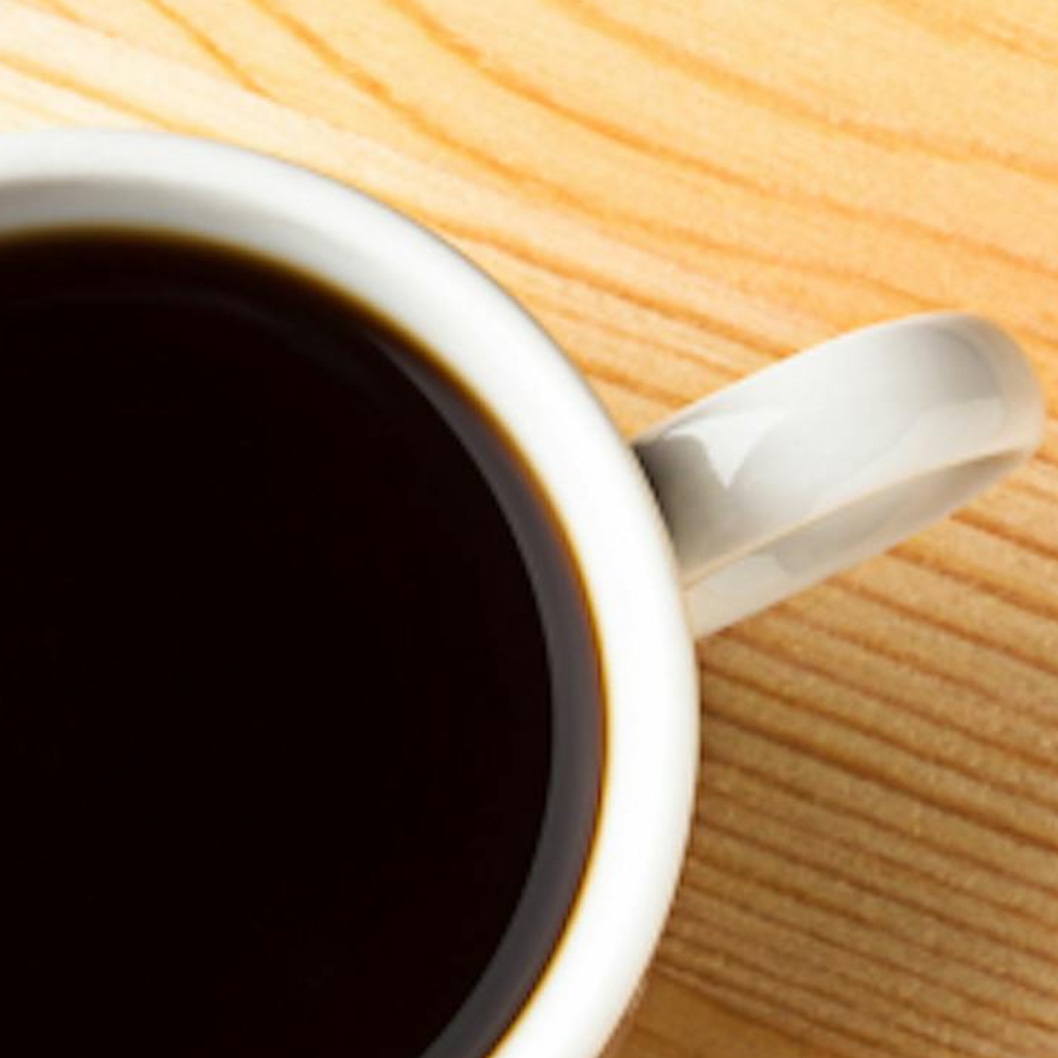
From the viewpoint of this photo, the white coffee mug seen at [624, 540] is 16 cm away.
